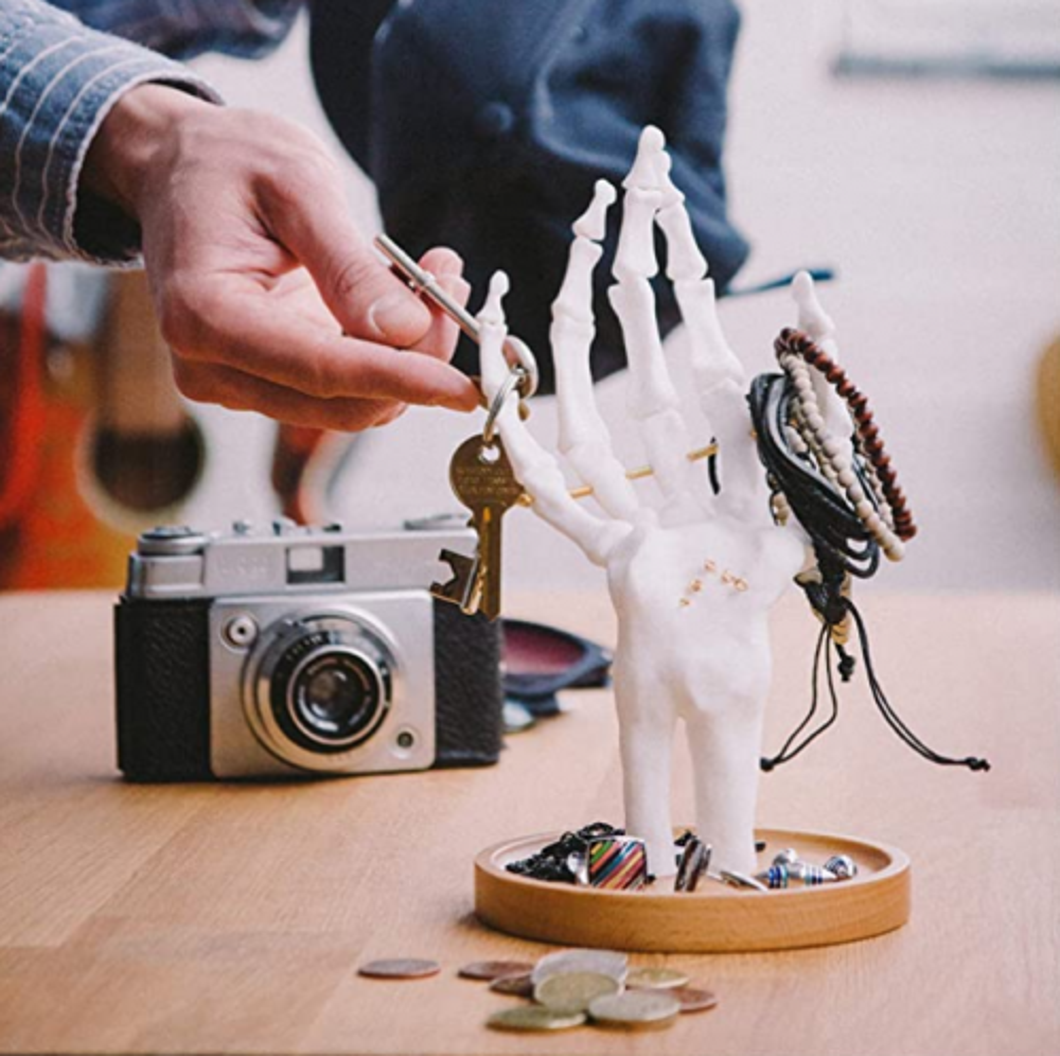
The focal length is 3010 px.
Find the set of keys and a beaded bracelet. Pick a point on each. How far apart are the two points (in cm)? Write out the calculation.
Set of keys: pixel (473, 456), depth: about 90.3 cm
Beaded bracelet: pixel (863, 435), depth: about 85.3 cm
Gap across the image: about 11.2 cm
Depth gap = 90.3 - 85.3 = 5.0 cm
Straight-line distance = sqrt(gap across the image^2 + depth gap^2) = sqrt(11.2^2 + 5.0^2) = 12.3 cm
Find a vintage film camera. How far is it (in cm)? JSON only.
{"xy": [297, 658], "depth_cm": 109.7}
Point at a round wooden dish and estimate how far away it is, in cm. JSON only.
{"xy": [704, 906], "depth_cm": 82.7}
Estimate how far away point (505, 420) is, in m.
0.89
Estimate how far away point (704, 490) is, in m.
0.88
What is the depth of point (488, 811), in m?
1.05
